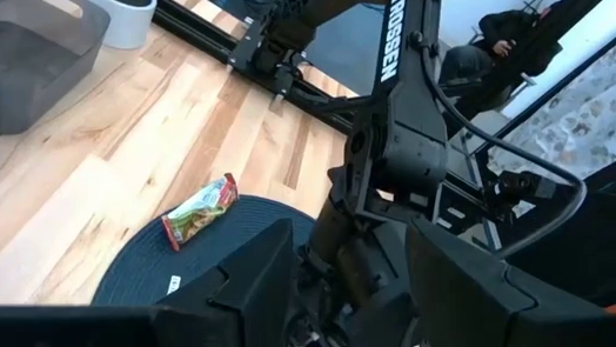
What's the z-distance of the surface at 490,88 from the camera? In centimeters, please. 66.3 cm
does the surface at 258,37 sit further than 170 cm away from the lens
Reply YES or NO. NO
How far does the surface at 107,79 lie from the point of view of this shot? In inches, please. 21.3 in
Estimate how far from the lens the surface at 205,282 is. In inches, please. 2.7 in
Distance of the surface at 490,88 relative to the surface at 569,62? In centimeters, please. 261.5 cm
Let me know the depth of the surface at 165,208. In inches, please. 18.1 in
